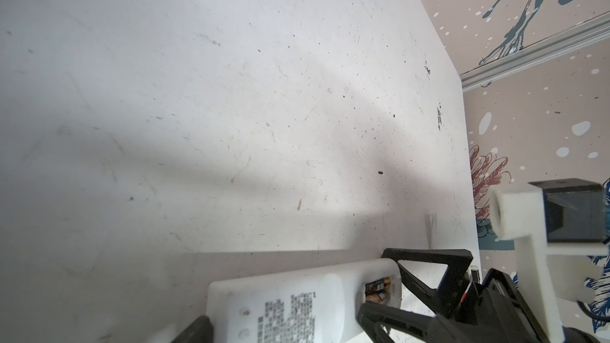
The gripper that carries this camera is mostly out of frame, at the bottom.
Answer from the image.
The TCP must translate sideways to align with the battery near (377, 286), by 5 centimeters right.
For the fingertips to be even with the battery near (377, 286), the arm must advance 7 centimeters.
